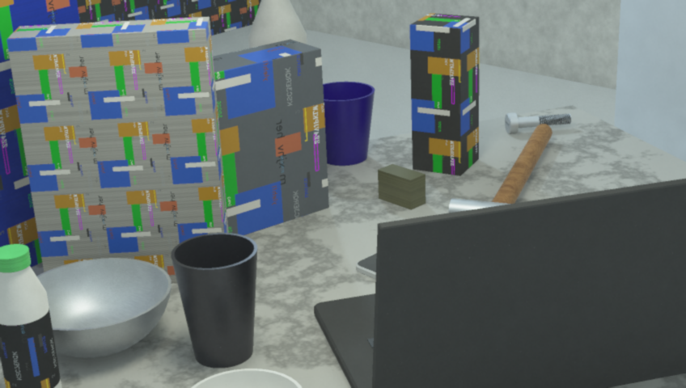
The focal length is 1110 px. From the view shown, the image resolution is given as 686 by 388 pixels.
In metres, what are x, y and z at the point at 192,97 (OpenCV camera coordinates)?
(-0.153, -0.098, 1.131)

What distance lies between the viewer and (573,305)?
0.914m

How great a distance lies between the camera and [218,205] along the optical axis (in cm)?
117.7

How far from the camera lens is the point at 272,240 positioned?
130.4 centimetres

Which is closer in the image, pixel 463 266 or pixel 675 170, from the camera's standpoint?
pixel 463 266

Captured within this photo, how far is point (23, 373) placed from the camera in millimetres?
973

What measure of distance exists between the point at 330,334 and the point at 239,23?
4853 mm

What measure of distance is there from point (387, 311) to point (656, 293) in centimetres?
23.8

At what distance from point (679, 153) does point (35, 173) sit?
94.3cm

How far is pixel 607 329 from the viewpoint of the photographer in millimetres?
940

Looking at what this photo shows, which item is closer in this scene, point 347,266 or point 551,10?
point 347,266

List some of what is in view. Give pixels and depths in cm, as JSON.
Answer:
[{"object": "cup", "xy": [218, 296], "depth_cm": 100.3}, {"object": "box", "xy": [445, 93], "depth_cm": 143.3}]

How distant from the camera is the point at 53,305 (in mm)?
1124

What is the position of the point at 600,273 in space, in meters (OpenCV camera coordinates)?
(0.209, 0.065, 0.902)

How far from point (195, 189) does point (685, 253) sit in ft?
1.667

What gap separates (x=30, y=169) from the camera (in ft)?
3.783

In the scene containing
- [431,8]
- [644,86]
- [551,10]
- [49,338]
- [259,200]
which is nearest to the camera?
[49,338]

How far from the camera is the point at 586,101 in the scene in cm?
441.1
